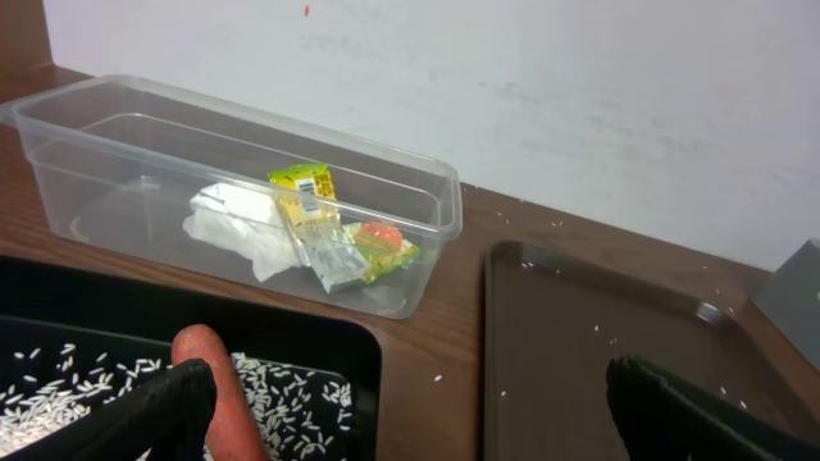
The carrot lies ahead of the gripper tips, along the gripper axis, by 6.8 cm.
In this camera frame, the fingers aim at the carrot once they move down.
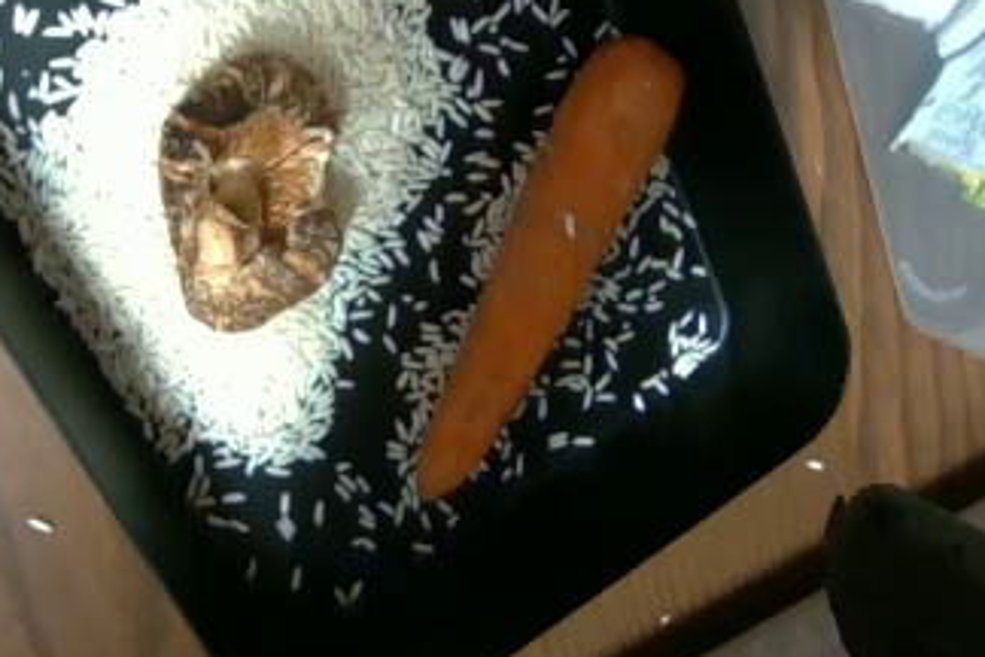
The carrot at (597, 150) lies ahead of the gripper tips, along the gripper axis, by 16.0 cm.
